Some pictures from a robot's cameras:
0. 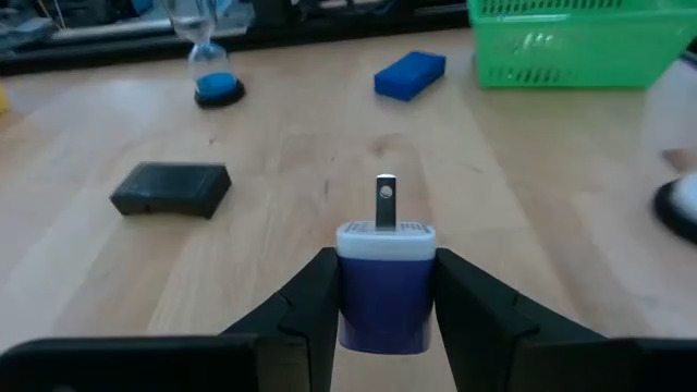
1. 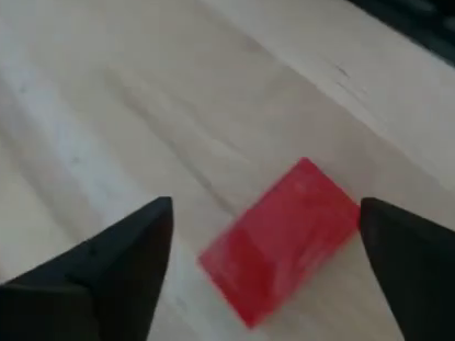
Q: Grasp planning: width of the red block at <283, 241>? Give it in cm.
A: 3.4 centimeters
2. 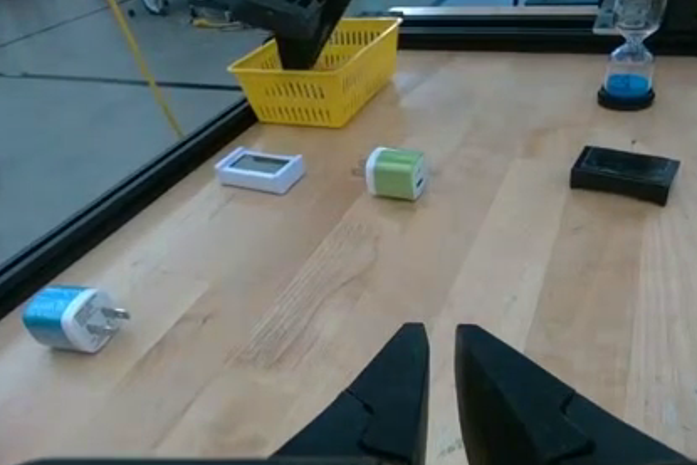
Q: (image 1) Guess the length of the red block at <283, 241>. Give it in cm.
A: 6.2 centimeters
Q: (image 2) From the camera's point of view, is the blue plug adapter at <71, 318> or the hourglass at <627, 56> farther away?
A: The hourglass
